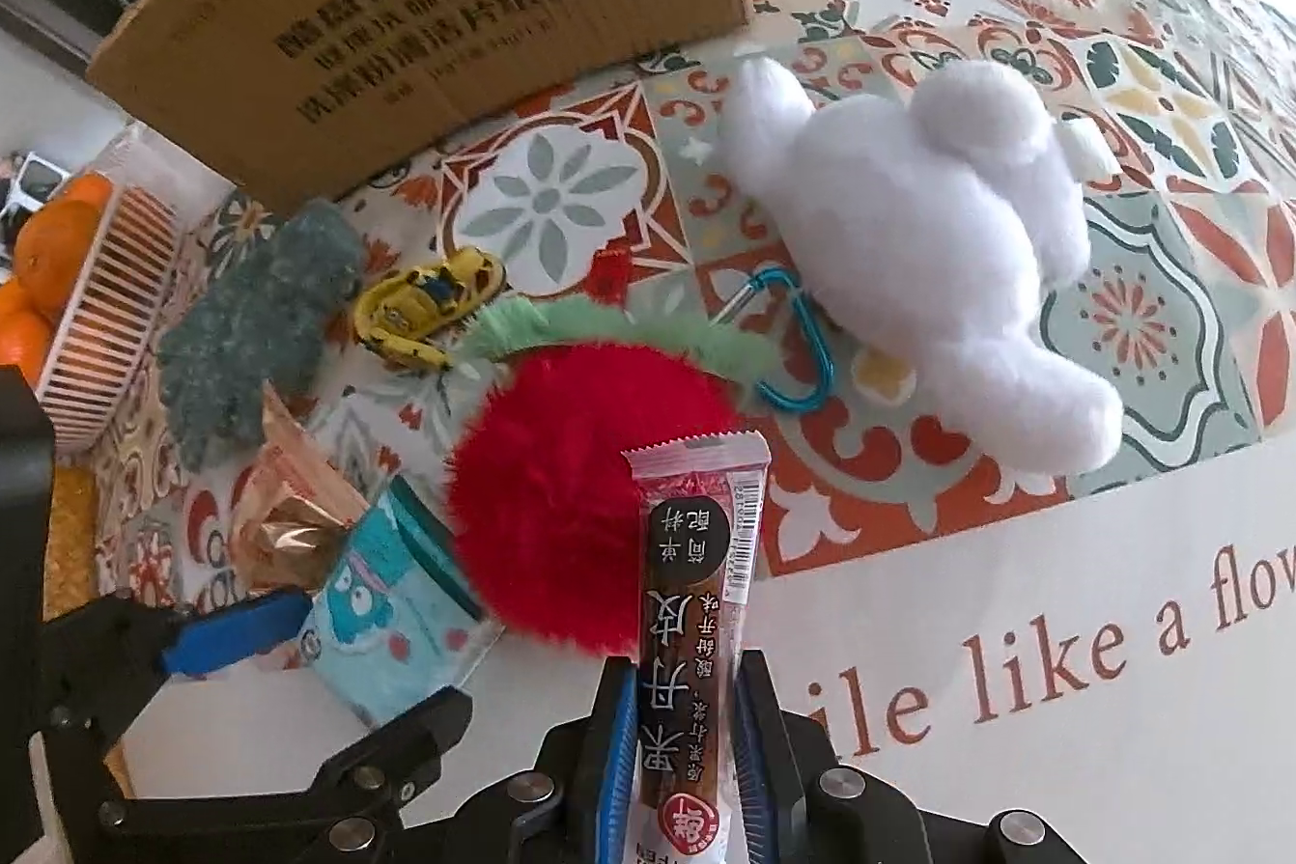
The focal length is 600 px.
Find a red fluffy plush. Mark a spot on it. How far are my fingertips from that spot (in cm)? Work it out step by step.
Where the fingertips would meet: pixel (685, 682), depth: about 12.9 cm
Red fluffy plush: pixel (546, 509), depth: about 12.2 cm
Forward = object depth - fingertip depth = 12.2 - 12.9 = -0.7 cm
Right of the fingertips: about -2.9 cm
Down from the fingertips: about -3.8 cm
Total distance = sqrt(forward^2 + right^2 + down^2) = sqrt((-0.7)^2 + (-2.9)^2 + (-3.8)^2) = 4.8 cm
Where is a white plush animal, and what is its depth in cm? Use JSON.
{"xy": [932, 221], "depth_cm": 11.3}
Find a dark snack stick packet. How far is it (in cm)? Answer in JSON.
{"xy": [701, 487], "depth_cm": 11.5}
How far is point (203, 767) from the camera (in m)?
0.210
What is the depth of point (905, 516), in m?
0.158
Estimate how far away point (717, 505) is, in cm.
11.3
